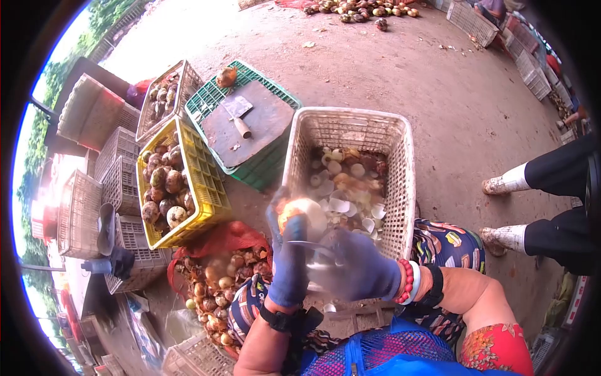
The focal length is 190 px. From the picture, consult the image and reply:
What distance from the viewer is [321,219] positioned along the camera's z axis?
28.1 cm

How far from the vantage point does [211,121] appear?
62.2 cm

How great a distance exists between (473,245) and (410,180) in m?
0.27

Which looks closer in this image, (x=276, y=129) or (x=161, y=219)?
(x=276, y=129)

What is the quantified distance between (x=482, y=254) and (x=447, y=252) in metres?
0.08

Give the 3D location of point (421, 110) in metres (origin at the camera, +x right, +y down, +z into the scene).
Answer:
(0.588, -0.462, 0.785)

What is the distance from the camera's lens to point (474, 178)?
689 mm

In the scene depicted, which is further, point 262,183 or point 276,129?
point 262,183

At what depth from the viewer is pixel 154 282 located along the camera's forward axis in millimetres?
821

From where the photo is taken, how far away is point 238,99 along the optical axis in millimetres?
616

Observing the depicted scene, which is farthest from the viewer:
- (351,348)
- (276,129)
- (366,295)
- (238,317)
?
(276,129)

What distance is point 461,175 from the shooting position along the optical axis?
0.70 metres

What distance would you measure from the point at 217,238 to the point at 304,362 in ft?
1.95

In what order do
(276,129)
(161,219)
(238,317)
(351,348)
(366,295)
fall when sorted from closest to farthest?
(366,295) → (351,348) → (238,317) → (276,129) → (161,219)

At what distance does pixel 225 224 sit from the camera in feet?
2.40

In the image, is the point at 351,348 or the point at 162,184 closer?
the point at 351,348

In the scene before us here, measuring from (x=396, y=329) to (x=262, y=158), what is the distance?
0.62 meters

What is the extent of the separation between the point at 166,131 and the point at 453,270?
1.16 metres

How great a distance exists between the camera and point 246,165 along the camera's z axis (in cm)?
60.2

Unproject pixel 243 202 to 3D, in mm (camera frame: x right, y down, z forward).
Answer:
(-307, 7, 905)

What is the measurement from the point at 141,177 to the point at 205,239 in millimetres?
472

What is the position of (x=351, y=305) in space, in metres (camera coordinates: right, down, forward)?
(0.185, 0.437, 0.710)

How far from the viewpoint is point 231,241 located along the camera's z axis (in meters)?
0.74
